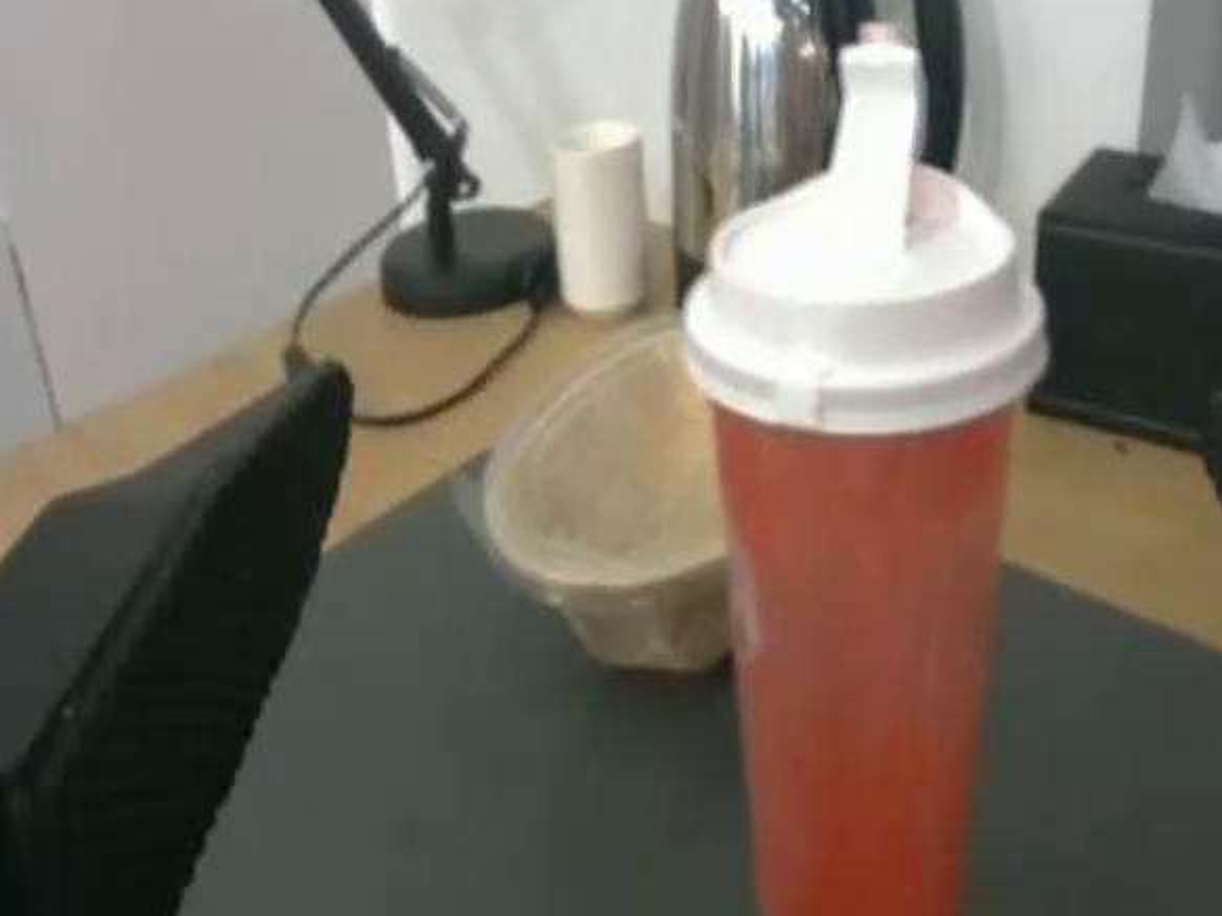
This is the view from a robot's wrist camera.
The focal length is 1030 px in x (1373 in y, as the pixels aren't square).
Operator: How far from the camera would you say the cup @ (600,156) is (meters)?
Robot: 0.727m
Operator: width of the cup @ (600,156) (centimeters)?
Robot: 6.8cm
